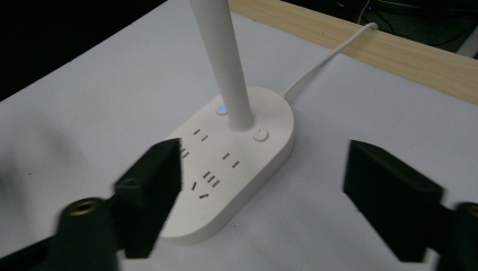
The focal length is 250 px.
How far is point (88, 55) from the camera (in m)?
0.42
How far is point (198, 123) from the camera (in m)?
0.25
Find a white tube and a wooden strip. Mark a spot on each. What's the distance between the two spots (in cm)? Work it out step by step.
White tube: at (217, 49), depth ≈ 16.5 cm
Wooden strip: at (443, 70), depth ≈ 28.0 cm
Difference in the image plane ≈ 25.1 cm
Depth difference = 28.0 - 16.5 = 11.5 cm
Total distance = sqrt(difference in the image plane^2 + depth difference^2) = sqrt(25.1^2 + 11.5^2) = 27.6 cm
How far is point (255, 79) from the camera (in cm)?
31.7
